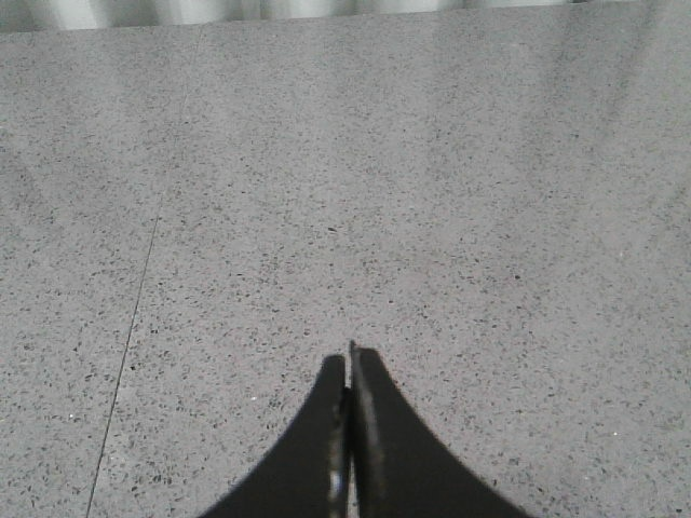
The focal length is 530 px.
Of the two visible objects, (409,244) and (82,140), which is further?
(82,140)

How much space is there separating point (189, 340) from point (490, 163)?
265mm

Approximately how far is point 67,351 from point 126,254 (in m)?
0.08

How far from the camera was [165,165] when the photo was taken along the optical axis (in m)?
0.42

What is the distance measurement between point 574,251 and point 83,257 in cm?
32.5

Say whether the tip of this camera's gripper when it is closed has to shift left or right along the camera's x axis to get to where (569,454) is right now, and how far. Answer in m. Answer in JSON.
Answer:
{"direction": "right", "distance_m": 0.107}

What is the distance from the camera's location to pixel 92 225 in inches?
14.80

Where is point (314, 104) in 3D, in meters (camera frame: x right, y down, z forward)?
(-0.025, -0.131, 0.489)

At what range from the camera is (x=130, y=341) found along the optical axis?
0.31 meters

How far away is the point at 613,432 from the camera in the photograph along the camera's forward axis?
267mm

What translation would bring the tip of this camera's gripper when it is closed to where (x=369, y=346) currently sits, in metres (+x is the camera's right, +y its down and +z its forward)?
(0.013, 0.025, 0.186)

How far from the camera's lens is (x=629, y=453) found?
0.26 metres

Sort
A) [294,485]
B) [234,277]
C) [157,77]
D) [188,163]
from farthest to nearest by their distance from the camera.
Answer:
[157,77]
[188,163]
[234,277]
[294,485]

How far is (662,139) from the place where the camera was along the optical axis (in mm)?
443

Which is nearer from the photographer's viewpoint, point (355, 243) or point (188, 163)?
point (355, 243)

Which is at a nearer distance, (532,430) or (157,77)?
(532,430)

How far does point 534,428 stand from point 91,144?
0.39 metres

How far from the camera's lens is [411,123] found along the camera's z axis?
465mm

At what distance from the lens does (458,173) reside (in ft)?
1.36

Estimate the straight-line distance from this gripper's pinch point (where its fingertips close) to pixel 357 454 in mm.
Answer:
26

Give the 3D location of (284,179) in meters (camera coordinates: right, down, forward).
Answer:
(-0.045, -0.052, 0.411)

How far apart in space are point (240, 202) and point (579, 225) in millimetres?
242

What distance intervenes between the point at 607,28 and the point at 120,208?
54.3 cm

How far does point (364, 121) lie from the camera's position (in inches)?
18.42

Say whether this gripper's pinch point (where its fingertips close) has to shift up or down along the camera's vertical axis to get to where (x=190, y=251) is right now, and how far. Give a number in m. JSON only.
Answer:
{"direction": "up", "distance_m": 0.028}

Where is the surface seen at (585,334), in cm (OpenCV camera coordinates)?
(14.0, 5.0, 30.8)

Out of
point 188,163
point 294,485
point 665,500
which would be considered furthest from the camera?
point 188,163
